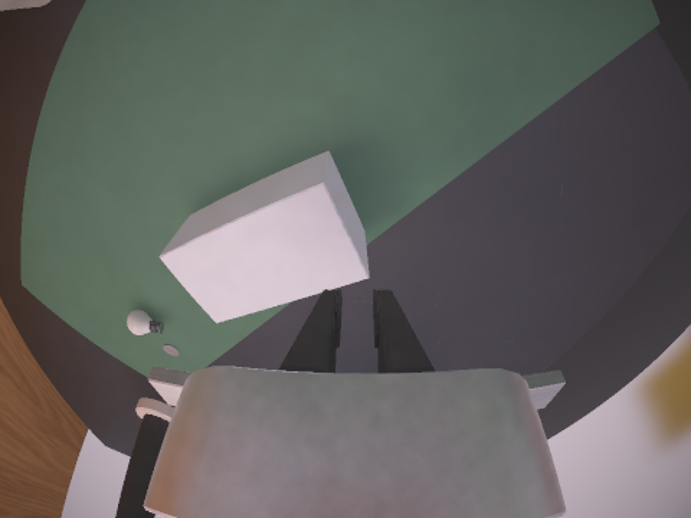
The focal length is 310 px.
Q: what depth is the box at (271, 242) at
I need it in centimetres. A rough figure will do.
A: 15 cm
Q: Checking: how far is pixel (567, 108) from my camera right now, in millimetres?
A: 146 mm
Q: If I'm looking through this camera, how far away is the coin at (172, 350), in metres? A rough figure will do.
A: 0.29 m
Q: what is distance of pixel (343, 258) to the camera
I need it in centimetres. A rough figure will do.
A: 16 cm
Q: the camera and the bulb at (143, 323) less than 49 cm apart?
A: Yep
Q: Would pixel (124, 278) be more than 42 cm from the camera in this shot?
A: Nope
